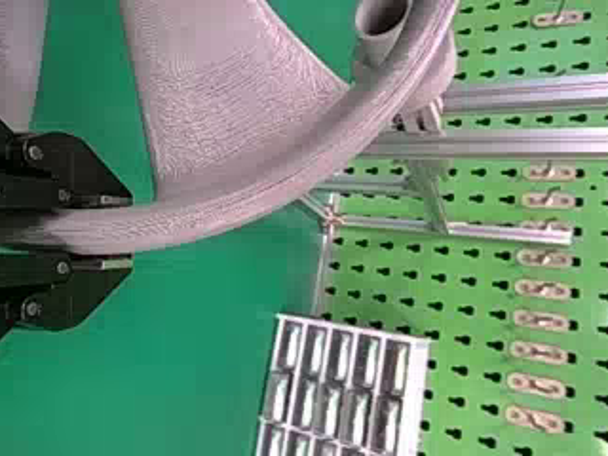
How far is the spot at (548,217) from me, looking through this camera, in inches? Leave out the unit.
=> 27.9
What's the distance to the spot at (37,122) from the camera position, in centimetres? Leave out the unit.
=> 30.1
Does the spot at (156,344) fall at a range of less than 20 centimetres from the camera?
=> No
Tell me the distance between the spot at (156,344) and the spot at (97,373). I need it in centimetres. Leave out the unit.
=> 6.9
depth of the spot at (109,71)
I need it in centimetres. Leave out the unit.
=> 35.2
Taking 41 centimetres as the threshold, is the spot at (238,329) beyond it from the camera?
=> Yes
